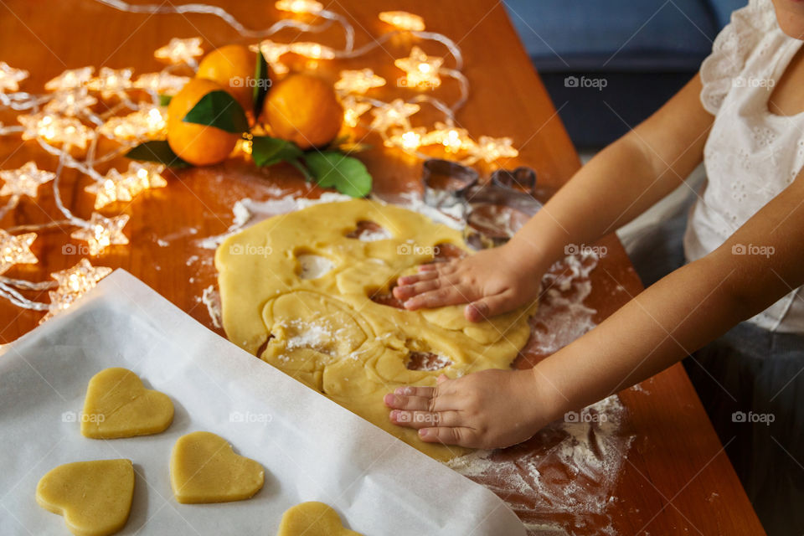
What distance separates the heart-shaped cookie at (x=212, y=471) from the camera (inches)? 27.7
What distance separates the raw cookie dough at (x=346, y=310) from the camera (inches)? 33.0
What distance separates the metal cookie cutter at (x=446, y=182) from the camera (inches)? 38.5
